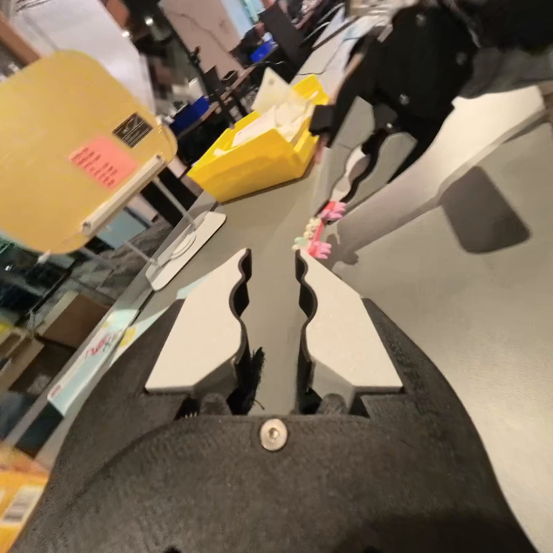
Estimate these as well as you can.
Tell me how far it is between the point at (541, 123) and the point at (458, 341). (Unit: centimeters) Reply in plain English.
Close to 25.8 centimeters.
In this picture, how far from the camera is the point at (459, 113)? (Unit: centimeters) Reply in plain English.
Close to 31.6 centimeters.
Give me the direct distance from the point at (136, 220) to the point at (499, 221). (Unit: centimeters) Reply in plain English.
It comes to 462.3 centimeters.
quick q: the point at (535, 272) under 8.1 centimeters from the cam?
no
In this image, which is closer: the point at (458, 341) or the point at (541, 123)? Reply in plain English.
The point at (458, 341), I think.
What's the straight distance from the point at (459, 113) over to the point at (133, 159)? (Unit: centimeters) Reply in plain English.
Somewhere around 55.2 centimeters.
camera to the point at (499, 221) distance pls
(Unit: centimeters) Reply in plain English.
Its depth is about 20.0 centimeters.
